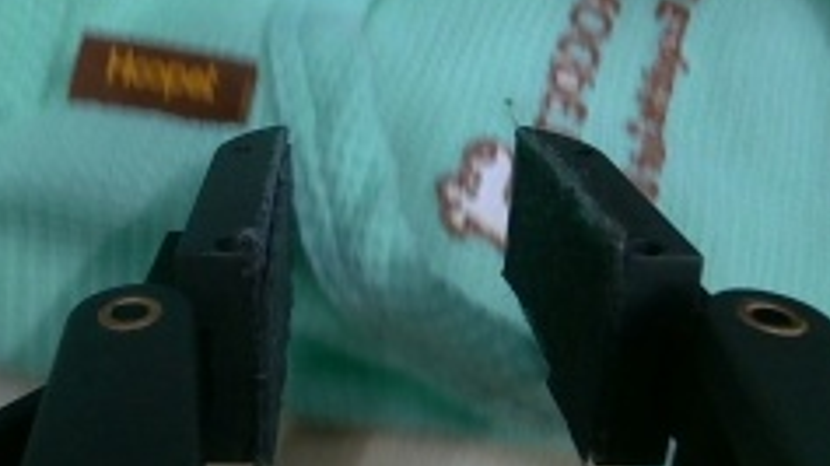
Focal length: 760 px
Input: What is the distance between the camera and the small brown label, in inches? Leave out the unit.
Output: 4.6
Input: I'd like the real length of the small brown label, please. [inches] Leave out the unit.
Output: 1.1
